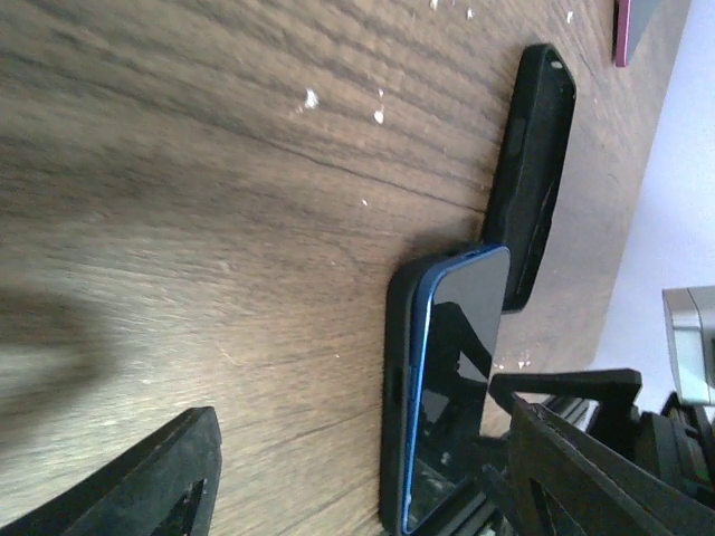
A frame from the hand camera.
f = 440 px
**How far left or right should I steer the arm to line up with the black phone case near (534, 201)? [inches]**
That's 4.3 in to the right.

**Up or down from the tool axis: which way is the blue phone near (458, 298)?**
You'd move down.

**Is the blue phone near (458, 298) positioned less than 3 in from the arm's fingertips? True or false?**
false

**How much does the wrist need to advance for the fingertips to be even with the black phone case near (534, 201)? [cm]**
Looks like 20.1 cm.

